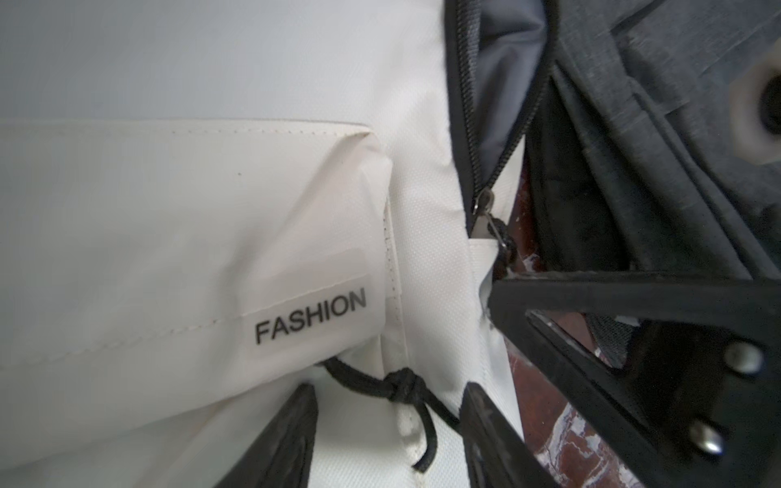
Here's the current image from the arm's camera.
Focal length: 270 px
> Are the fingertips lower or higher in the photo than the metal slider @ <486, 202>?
lower
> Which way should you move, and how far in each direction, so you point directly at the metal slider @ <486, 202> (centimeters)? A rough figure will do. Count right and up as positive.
4, 5
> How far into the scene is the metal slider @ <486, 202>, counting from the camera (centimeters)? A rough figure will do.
11
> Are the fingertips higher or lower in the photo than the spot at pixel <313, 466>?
higher
